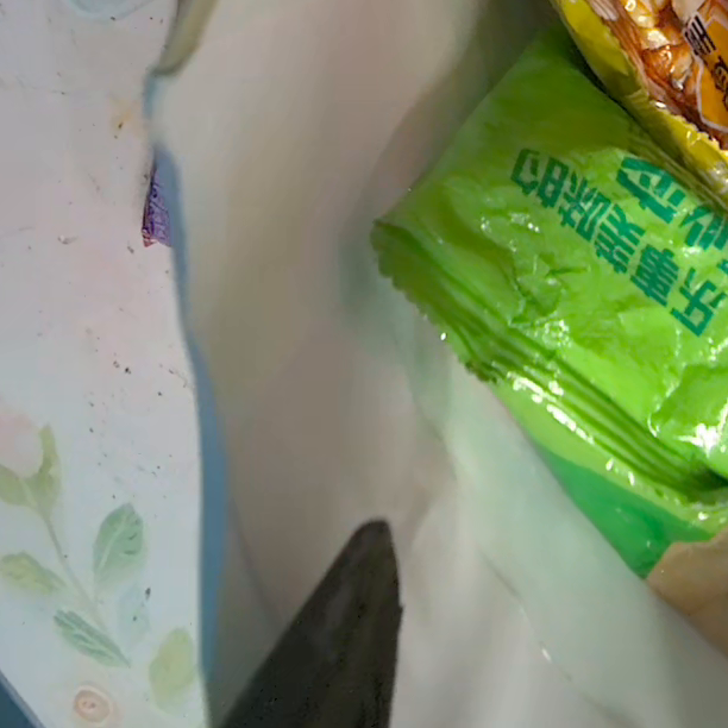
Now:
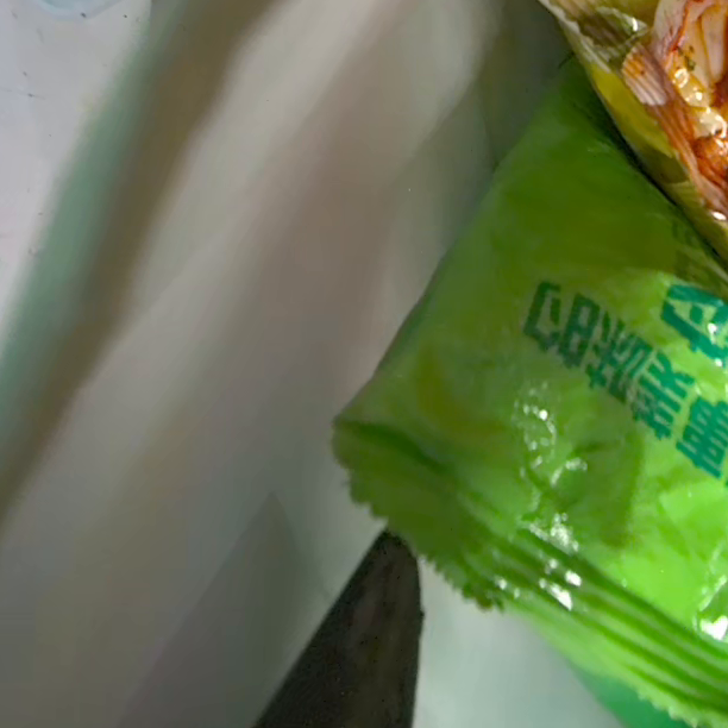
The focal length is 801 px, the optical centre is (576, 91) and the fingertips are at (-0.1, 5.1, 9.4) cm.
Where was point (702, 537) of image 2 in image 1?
[653, 352]
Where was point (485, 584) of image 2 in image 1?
[484, 365]
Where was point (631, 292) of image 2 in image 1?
[592, 159]
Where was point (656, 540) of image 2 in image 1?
[616, 347]
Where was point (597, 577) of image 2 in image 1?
[572, 371]
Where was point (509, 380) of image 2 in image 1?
[500, 210]
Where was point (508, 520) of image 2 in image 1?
[501, 319]
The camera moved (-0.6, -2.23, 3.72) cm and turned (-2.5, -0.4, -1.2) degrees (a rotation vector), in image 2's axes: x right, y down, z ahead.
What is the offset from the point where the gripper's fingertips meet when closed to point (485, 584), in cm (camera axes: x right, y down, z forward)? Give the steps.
Same point in image 1: (484, 365)
Lens distortion: small
Corrected for the turn = (484, 365) rotated by (2.5, 0.4, 1.2) degrees = (486, 324)
Parallax in y = 324 − 584 = -260 px
Pixels from centre = 324 − 91 = 233 px
Depth = (focal length × move down − pixels from centre × move ahead) / parallax = (801 × (-2.23) − 233 × 3.72) / (-260) = (-1786.23 − 866.76) / (-260) = -2652.99 / (-260) = 10.2 cm
Right of the camera ≈ -1.1 cm
Down from the camera ≈ 5.8 cm
Offset = (right, down, depth) − fingertips = (-1.1, 5.8, 10.2) − (-0.1, 5.1, 9.4) = (-1.0, 0.7, 0.8) cm
Is that point where the fingertips would close? maybe
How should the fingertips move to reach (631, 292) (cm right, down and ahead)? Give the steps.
Same point in image 1: (592, 159)
Lens distortion: small
Corrected for the turn = (592, 159) rotated by (2.5, 0.4, 1.2) degrees = (596, 124)
Parallax in y = 124 − 292 = -168 px
Pixels from centre = 124 − 91 = 33 px
Depth = (focal length × move down − pixels from centre × move ahead) / parallax = (801 × (-2.23) − 33 × 3.72) / (-168) = (-1786.23 − 122.76) / (-168) = -1908.99 / (-168) = 11.4 cm
Right of the camera ≈ 0.8 cm
Down from the camera ≈ 2.7 cm
Offset = (right, down, depth) − fingertips = (0.8, 2.7, 11.4) − (-0.1, 5.1, 9.4) = (0.9, -2.4, 2.0) cm
Is that point where the fingertips would close? no
